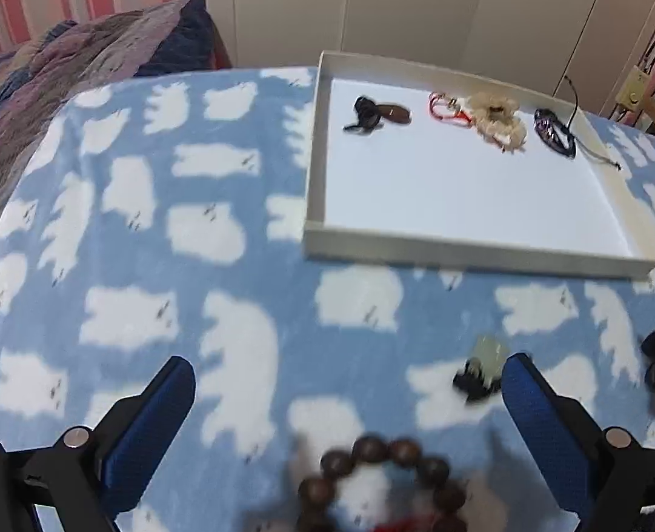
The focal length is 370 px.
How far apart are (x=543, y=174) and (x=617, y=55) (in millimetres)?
1395

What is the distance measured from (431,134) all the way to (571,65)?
4.369ft

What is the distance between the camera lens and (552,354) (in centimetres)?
25.1

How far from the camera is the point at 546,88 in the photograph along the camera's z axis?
1.23 m

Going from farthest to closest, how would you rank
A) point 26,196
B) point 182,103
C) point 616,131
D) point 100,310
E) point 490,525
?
1. point 616,131
2. point 182,103
3. point 26,196
4. point 100,310
5. point 490,525

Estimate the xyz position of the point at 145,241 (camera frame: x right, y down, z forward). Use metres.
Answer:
(-0.143, -0.019, 0.271)

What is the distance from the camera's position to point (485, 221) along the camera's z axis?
31.2 centimetres

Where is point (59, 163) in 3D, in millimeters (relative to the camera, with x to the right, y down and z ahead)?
(-282, -104, 308)

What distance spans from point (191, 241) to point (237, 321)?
76 mm

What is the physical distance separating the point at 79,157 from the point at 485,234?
402mm

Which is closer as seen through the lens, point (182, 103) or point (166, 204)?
point (166, 204)

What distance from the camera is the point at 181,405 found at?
0.323 feet

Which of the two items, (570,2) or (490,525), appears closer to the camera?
(490,525)

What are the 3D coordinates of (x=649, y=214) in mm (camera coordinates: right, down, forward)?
(402, -62, 337)

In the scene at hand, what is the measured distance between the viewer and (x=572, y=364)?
0.808 ft

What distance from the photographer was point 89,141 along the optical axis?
325 millimetres

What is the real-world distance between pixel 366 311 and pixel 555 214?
0.23m

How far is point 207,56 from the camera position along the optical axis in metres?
0.93

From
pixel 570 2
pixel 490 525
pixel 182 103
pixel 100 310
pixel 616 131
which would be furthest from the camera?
pixel 570 2

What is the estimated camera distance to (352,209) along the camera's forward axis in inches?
12.04

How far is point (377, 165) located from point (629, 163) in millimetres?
387

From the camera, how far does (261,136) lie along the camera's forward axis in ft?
1.12

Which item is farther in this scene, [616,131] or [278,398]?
[616,131]
